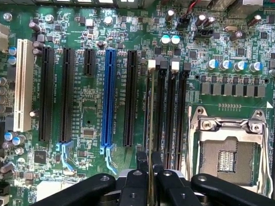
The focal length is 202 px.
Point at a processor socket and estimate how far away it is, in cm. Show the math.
Pixel: (227, 155)
Endpoints: (188, 145), (268, 152)
Size in pixels = √((268 - 188)² + (152 - 145)²) = 80 px
Real size ≈ 7.7 cm
Distance from the camera = focal length × real size / size in pixels = 202 × 7.7 / 80 = 19.4 cm
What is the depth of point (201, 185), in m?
0.101
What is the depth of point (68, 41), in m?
0.196
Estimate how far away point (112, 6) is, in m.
0.193
